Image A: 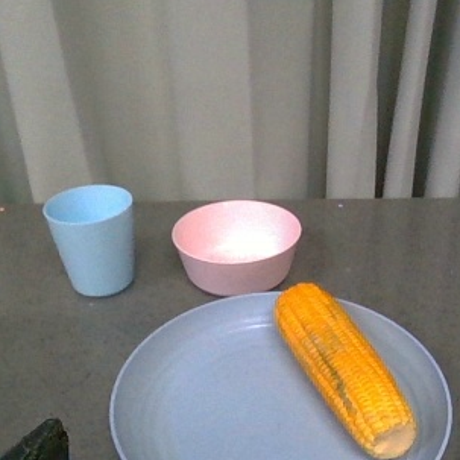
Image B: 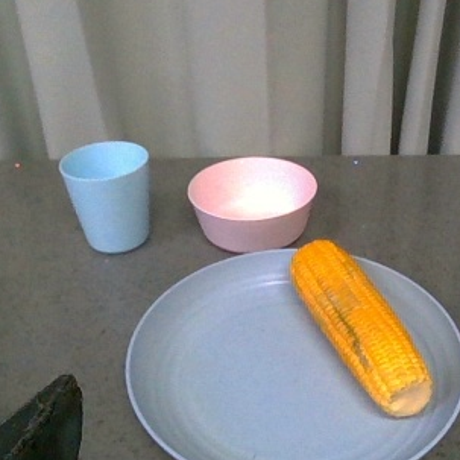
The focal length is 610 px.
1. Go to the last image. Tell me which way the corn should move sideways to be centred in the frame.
Left.
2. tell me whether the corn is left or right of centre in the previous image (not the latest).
Right.
